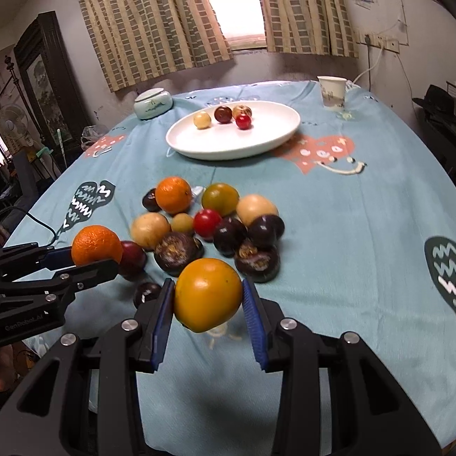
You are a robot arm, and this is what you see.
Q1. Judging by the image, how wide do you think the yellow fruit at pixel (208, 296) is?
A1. 1.4 inches

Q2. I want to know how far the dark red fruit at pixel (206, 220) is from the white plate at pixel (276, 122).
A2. 11.4 inches

